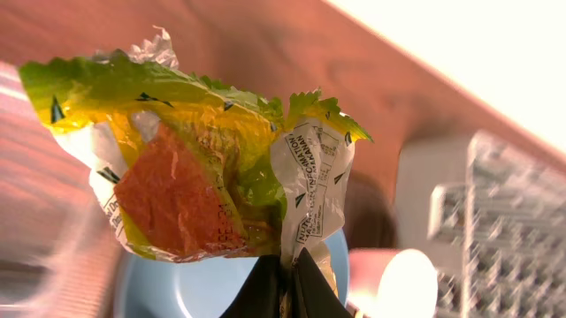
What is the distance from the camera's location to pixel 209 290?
0.886 feet

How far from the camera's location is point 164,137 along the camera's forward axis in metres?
0.081

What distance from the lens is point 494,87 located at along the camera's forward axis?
48.9 cm

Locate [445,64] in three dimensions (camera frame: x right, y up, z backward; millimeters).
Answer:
(261, 154, -465)

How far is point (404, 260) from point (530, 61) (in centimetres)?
37.2

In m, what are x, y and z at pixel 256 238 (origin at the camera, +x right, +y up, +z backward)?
(-0.009, -0.024, -0.086)

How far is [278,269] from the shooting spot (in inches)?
3.11

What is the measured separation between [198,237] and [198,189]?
13 mm

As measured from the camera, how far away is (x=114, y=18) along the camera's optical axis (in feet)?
0.886

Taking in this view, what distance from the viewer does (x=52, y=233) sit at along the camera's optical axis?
0.744ft

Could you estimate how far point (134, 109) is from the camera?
82 mm

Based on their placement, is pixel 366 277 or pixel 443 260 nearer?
pixel 366 277

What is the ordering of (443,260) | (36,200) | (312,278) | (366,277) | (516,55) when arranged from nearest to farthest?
(312,278)
(36,200)
(366,277)
(443,260)
(516,55)

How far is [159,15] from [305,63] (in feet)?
0.562

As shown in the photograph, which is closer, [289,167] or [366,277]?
[289,167]

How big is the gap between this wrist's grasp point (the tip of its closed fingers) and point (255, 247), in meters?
0.014

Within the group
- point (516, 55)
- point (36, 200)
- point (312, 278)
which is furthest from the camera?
point (516, 55)

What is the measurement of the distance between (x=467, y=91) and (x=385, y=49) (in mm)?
202

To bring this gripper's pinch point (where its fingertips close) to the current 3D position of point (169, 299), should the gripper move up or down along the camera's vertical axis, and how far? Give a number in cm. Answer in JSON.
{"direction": "down", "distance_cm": 9.1}

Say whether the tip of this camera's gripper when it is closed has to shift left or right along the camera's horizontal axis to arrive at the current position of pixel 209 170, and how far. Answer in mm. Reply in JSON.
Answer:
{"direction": "left", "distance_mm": 21}

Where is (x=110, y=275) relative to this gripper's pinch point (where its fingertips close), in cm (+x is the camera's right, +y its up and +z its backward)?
(-14.6, -6.4, -14.5)

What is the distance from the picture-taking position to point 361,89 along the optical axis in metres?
0.399

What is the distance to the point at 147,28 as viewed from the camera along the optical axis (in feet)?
0.925

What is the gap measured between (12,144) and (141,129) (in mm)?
224

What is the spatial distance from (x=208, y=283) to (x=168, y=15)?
0.270 meters

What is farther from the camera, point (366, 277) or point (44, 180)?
point (366, 277)

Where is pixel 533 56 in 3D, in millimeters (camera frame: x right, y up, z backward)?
(357, 147, -408)
